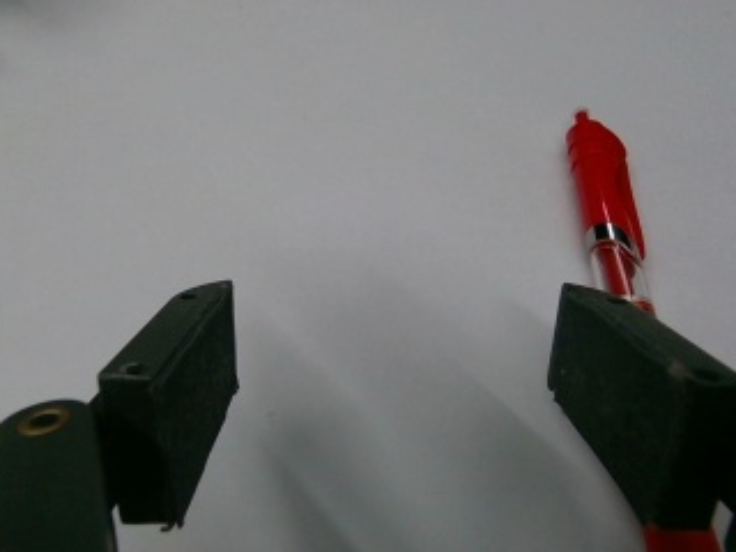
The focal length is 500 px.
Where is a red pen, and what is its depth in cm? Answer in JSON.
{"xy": [596, 152], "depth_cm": 14.8}
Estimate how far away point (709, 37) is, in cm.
19.2
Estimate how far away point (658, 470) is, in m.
0.066
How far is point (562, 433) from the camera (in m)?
0.108
